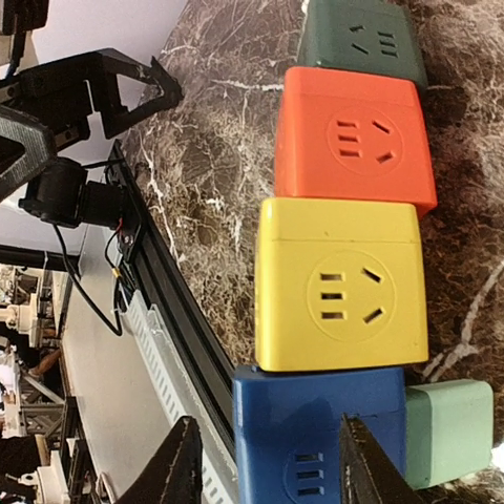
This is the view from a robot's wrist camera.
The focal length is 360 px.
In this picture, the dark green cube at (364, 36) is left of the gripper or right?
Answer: Right
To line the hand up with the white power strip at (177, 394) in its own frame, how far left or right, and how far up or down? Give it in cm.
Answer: Left 10.0 cm / down 17.7 cm
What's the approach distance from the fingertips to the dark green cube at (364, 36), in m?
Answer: 0.112 m
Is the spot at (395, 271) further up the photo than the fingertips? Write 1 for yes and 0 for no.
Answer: 1
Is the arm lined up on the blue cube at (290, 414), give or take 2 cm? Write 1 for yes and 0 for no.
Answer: 1
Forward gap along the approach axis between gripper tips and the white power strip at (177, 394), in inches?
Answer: 6.7 in
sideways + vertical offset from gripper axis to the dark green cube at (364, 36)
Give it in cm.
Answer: Right 3.9 cm / up 11.6 cm
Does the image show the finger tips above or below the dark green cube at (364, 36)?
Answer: Below
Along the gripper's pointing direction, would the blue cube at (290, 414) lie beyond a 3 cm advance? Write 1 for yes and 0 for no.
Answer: 0
